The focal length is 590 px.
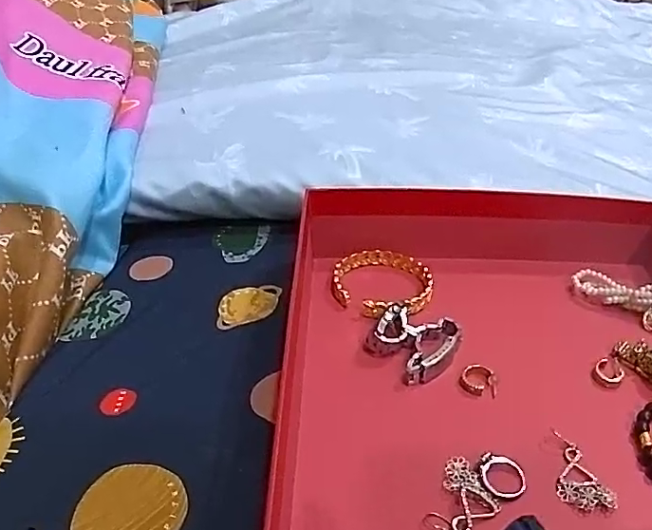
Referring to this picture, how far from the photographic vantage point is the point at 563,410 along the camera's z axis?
0.257 metres

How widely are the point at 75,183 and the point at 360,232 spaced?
0.585 feet

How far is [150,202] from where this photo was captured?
0.388 metres

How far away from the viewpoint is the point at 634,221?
343 millimetres

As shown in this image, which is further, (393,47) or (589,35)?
(589,35)

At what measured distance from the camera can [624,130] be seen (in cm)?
47.8

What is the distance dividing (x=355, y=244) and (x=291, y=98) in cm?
20.5

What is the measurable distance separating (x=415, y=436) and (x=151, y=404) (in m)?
0.127

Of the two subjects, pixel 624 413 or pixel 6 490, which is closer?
pixel 6 490

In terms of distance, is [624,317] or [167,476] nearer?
[167,476]

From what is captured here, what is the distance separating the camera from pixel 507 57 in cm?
65.9

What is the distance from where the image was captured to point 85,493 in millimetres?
224

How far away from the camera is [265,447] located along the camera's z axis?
0.245 meters

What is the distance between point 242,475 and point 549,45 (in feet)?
2.386

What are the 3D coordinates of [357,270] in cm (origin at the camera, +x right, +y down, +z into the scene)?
(1.9, 0.3, 35.1)

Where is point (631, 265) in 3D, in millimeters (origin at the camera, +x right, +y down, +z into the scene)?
(206, -6, 356)

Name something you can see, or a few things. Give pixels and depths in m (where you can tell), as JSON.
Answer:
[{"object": "silver watch", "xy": [403, 336], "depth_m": 0.287}, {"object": "gold chain bracelet", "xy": [382, 272]}, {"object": "pearl bow", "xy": [621, 293], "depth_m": 0.315}, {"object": "light blue pillow", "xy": [459, 103], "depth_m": 0.507}, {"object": "shallow red tray", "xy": [285, 462]}]

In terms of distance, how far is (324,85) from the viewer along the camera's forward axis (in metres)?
0.528
